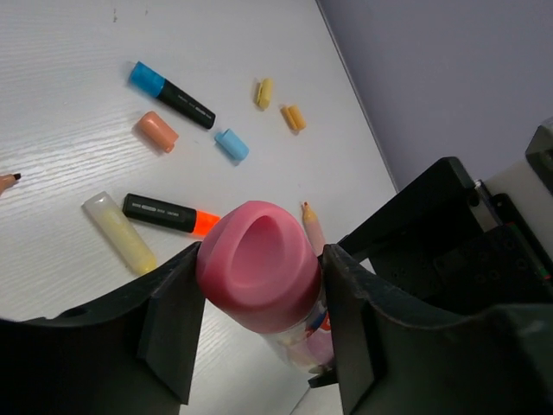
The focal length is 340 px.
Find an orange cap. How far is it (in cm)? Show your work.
Pixel: (154, 127)
Edge pixels: (152, 138), (166, 123)
Size in the image = √((166 - 152)² + (138 - 123)²) = 21 px
Real size ≈ 2.2 cm
Depth = focal length · real size / size in the image = 340 · 2.2 / 21 = 35.6 cm
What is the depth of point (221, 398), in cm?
36.0
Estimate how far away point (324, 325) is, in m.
0.15
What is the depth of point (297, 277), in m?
0.13
